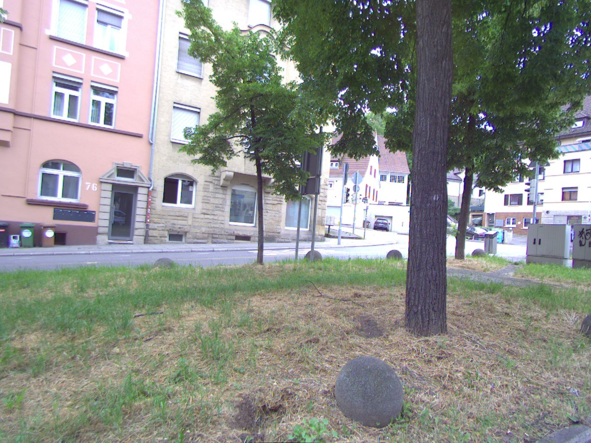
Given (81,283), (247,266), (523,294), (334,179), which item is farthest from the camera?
(334,179)

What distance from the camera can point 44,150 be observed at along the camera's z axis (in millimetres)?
14525

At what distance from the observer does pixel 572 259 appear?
1186 centimetres

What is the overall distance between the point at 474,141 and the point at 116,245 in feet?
44.3

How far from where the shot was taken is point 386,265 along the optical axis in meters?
8.64

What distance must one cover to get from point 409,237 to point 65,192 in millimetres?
15800

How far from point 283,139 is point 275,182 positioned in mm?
1812

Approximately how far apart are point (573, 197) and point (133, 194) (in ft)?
150

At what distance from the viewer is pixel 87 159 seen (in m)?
15.3

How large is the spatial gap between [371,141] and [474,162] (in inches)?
282

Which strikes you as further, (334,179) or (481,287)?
(334,179)

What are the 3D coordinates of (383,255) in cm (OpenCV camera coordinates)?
(262, 98, 1090)

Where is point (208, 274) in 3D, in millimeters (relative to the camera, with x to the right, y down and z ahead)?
(-1650, 952, 6805)

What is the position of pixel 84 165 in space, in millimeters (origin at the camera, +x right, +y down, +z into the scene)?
(-8984, -2270, 15245)

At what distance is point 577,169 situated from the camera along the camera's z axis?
41.1 metres

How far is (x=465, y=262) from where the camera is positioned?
1102cm

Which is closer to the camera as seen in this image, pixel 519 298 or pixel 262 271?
pixel 519 298

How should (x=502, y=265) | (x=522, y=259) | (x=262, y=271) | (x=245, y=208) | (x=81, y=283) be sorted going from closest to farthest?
(x=81, y=283), (x=262, y=271), (x=502, y=265), (x=522, y=259), (x=245, y=208)

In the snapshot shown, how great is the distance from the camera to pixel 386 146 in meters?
6.24

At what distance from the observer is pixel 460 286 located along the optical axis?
6.36m

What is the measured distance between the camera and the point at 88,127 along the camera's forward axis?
604 inches

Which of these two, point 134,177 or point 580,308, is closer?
point 580,308

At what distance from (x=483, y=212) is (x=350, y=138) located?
54.4 m
